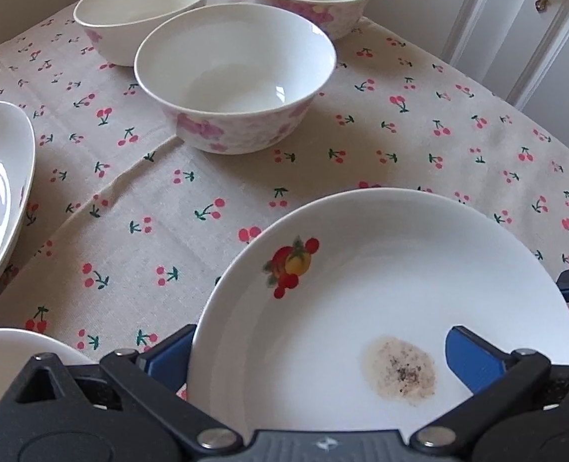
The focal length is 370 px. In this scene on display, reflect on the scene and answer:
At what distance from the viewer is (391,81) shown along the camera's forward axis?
0.858 ft

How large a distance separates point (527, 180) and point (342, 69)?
16.2 cm

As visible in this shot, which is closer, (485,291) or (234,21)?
(485,291)

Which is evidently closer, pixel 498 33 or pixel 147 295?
pixel 147 295

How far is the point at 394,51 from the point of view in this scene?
0.286 meters

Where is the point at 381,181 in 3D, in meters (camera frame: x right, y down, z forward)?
(0.056, -0.029, 0.214)

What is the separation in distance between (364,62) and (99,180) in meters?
0.213

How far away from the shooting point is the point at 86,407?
6.5cm

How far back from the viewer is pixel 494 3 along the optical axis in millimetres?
478

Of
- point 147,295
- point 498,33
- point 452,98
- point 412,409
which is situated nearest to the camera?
point 412,409

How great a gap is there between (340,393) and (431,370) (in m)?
0.045

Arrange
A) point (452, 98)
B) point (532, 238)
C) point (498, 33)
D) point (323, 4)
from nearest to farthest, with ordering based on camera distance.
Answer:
point (532, 238), point (323, 4), point (452, 98), point (498, 33)

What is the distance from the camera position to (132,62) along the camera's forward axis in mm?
241

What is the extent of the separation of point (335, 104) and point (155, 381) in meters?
0.214

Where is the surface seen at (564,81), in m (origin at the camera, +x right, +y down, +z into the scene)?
(0.473, -0.267, 0.471)

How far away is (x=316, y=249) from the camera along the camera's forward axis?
0.529 feet

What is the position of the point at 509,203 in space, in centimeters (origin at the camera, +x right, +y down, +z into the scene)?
(14.6, -1.9, 21.2)

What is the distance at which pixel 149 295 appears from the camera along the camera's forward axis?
17.2 cm

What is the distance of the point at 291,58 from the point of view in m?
0.216

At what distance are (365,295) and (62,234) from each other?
16.3cm

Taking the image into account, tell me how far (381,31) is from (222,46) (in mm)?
165

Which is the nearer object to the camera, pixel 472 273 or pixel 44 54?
pixel 472 273

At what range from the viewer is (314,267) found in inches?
6.40
